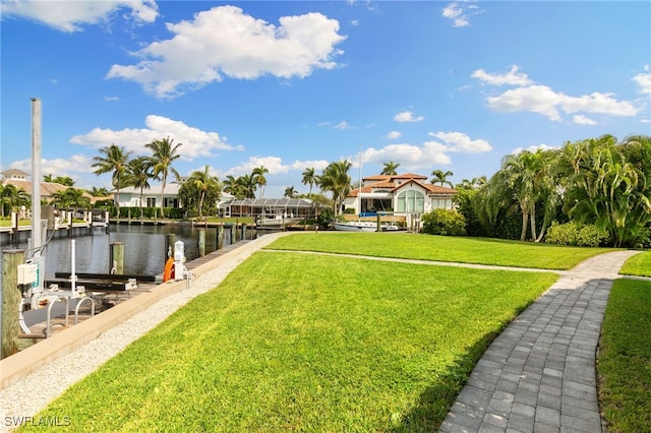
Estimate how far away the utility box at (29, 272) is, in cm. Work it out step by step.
Endpoints: (27, 262), (27, 284)
Physical size: about 30.0 cm
Size in the image = 284 - 262 = 22 px
Focal length: about 360 px
Distance = focal length * physical size / size in the image = 360 * 30.0 / 22 = 490.9 cm
